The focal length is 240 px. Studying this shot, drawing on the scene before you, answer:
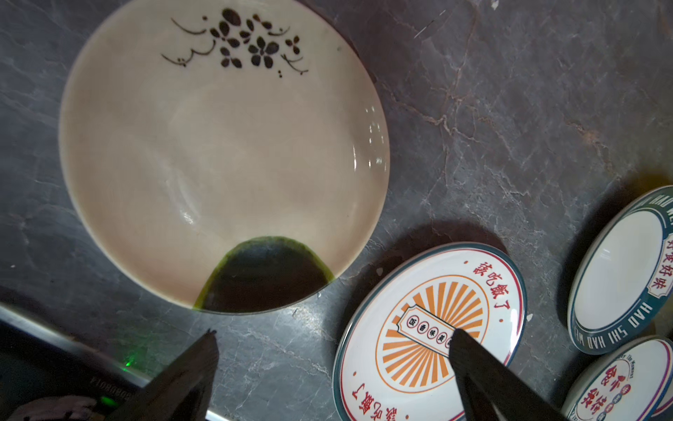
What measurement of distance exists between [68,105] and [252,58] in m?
0.077

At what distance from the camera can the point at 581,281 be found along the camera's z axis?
220mm

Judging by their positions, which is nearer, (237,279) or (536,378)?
(237,279)

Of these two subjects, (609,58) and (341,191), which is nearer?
(341,191)

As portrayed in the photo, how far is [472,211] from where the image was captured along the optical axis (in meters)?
0.189

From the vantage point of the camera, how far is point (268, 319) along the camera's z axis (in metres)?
0.163

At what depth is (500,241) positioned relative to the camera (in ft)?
0.675

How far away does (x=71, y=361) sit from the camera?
0.133 meters

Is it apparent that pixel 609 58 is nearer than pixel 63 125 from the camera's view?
No

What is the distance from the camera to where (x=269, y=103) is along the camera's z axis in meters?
0.127

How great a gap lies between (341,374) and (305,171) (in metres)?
0.140

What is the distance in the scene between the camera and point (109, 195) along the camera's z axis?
11.0 centimetres

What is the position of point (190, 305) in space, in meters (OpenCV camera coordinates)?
(-0.077, 0.049, 0.127)

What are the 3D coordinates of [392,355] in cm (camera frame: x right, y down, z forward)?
(4.9, 11.4, 19.6)

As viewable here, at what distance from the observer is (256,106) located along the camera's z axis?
12.6 centimetres

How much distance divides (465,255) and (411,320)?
65 millimetres

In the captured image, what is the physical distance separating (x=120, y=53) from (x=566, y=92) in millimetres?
287
